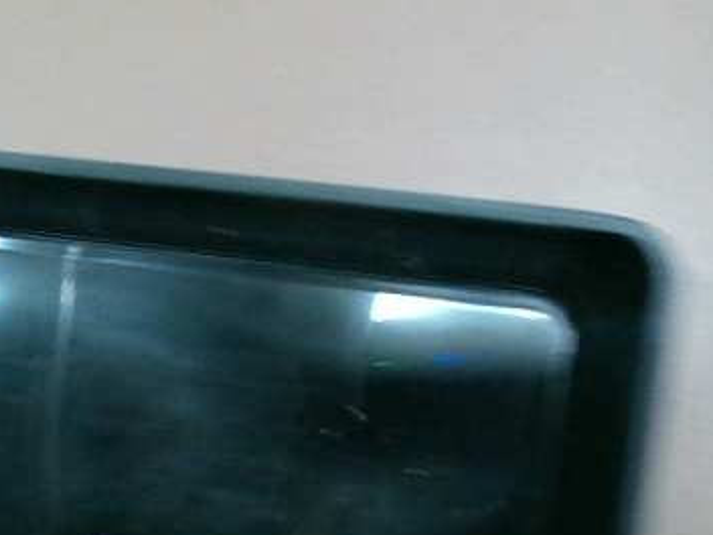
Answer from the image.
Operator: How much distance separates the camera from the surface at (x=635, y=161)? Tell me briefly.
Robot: Somewhere near 26.1 cm.
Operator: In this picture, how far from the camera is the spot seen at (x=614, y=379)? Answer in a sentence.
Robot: The spot seen at (x=614, y=379) sits about 25.4 cm away.
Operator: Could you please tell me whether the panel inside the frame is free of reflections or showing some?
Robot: The panel is showing reflections, including a bright one near its upper right corner.
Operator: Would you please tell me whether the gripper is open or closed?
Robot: Can't tell; no gripper in view.
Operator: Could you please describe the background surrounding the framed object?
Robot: It is a plain, pale pinkish-beige surface.
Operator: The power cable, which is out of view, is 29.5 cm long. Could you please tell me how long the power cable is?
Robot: The power cable is 29.5 cm long.
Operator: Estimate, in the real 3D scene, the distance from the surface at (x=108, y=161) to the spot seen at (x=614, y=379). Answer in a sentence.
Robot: It comes to 19.2 cm.
